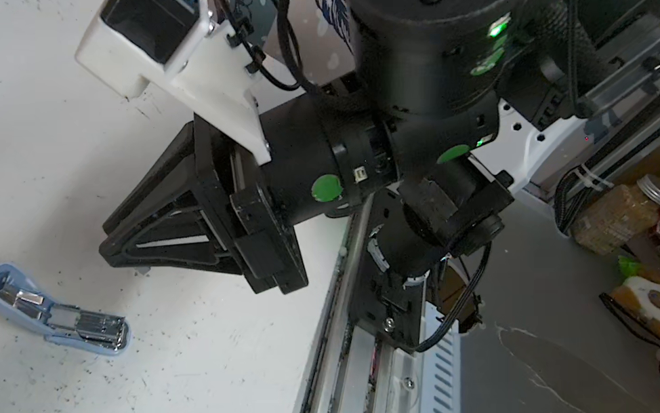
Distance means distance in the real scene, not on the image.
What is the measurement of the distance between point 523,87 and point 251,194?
131mm

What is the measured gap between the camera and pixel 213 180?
0.199m

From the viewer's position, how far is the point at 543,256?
68.6 cm

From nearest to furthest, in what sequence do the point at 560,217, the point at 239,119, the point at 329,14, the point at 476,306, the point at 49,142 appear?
1. the point at 239,119
2. the point at 49,142
3. the point at 476,306
4. the point at 329,14
5. the point at 560,217

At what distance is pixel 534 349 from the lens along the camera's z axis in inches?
22.05

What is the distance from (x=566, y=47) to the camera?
0.666 feet

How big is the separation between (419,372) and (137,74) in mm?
377

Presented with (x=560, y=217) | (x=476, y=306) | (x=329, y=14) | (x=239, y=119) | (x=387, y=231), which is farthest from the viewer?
(x=560, y=217)

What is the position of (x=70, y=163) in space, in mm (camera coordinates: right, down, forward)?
(-243, -37, 387)

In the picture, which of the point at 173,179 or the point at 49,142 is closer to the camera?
the point at 173,179

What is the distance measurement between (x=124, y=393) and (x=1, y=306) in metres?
0.102

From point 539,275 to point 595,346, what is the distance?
0.293 feet

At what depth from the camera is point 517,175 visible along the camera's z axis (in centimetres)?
41.9

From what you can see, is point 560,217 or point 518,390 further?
point 560,217

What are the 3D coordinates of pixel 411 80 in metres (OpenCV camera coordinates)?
(0.025, -0.040, 0.163)

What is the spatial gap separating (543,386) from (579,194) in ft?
1.048

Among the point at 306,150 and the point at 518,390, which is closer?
the point at 306,150

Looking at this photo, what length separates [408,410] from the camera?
0.425 metres

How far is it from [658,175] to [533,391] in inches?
14.79

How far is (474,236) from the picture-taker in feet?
1.433

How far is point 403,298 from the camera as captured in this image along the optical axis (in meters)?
0.492

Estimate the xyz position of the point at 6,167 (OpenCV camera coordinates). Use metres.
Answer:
(-0.283, -0.032, 0.349)

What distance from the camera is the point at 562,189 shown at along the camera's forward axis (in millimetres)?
768
